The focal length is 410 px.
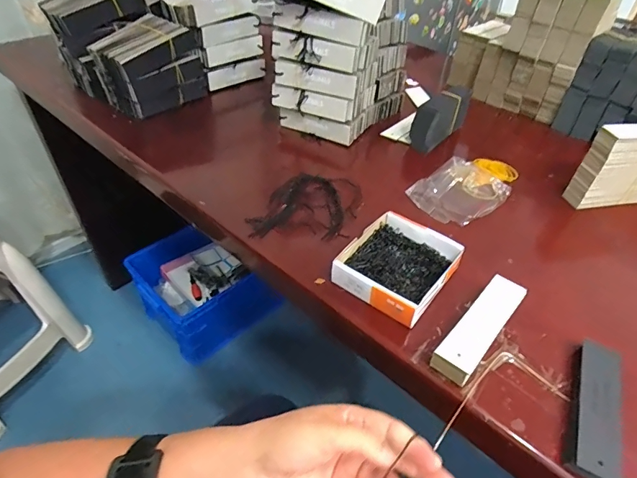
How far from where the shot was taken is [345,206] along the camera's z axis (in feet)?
1.706

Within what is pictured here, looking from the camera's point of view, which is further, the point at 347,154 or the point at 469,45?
the point at 469,45

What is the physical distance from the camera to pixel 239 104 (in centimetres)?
80.0

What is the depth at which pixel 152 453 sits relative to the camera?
29.8cm

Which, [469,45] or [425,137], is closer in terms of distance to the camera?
[425,137]

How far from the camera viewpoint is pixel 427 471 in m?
0.267

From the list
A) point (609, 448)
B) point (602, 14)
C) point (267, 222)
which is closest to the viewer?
point (609, 448)

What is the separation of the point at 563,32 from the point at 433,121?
280mm

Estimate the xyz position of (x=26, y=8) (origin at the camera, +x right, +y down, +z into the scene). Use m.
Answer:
(-0.678, -0.536, 0.971)

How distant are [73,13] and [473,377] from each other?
0.749 m

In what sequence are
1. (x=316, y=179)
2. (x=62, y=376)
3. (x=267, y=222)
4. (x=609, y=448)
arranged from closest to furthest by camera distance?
(x=609, y=448)
(x=267, y=222)
(x=316, y=179)
(x=62, y=376)

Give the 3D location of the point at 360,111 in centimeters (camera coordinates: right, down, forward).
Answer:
(6.6, -19.8, 62.9)

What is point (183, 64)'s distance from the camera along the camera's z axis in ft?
2.193

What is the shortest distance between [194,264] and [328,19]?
85.3cm

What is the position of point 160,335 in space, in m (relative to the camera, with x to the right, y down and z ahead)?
(-0.470, 0.288, 1.234)

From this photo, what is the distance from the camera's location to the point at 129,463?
293mm

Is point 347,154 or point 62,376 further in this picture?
point 62,376

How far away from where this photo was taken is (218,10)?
0.689 m

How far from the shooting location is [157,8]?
2.263 feet

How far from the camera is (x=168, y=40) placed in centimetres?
62.5

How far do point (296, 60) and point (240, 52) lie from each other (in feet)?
0.730

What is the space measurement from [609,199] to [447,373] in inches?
15.52
